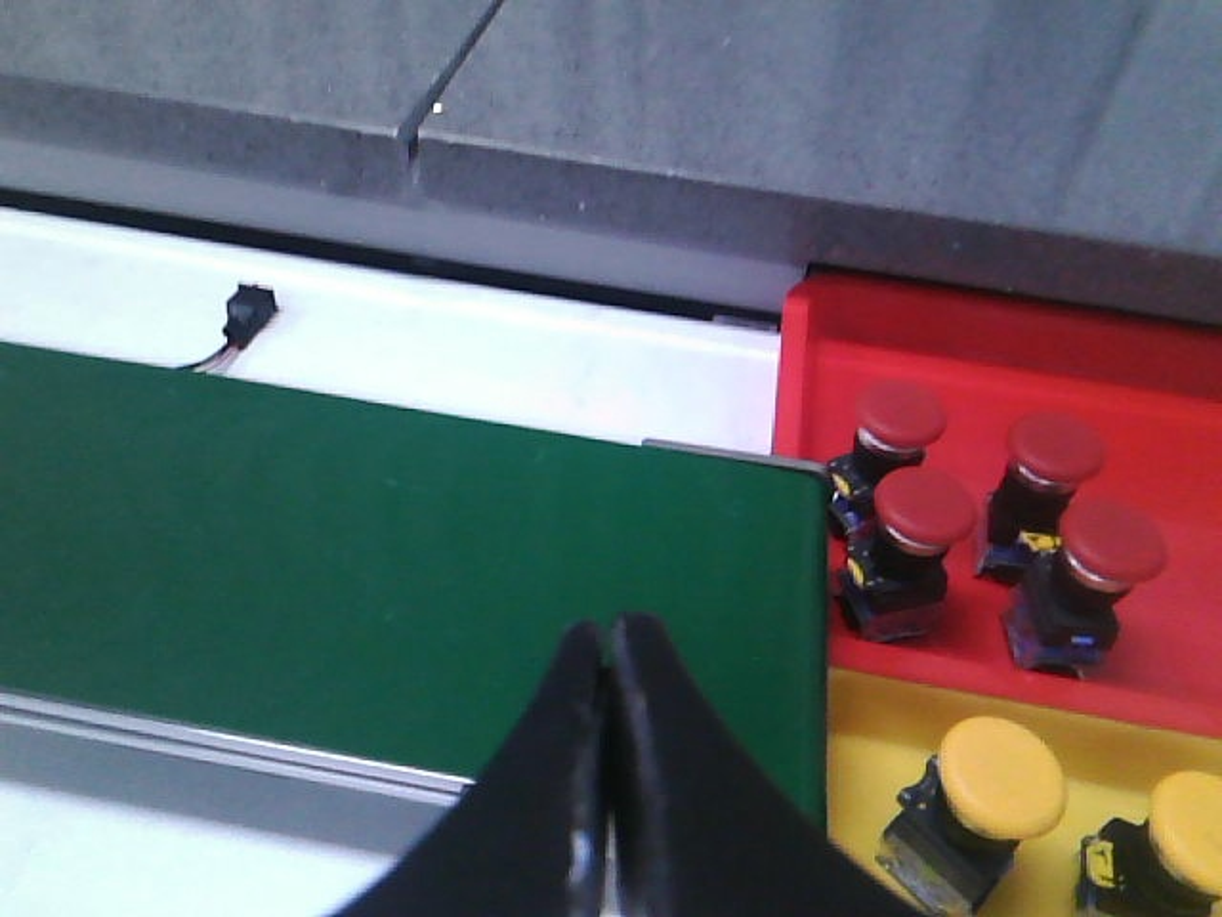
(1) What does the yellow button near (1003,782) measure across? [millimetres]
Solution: 35
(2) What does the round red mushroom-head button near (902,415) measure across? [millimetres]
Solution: 36
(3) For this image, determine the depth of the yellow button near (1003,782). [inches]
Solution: 11.1
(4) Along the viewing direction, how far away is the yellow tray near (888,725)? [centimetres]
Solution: 37.0
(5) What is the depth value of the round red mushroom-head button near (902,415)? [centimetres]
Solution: 39.3
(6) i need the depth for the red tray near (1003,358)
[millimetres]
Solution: 531
